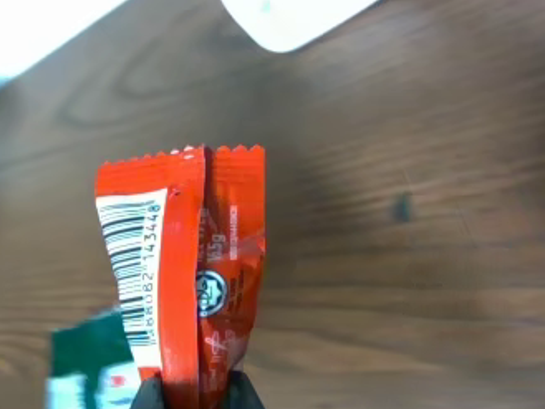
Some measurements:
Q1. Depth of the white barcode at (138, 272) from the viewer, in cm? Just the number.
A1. 9

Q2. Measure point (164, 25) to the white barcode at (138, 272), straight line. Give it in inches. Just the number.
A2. 16

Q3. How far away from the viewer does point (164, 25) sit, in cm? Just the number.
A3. 46

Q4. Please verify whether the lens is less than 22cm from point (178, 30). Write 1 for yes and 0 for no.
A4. 0

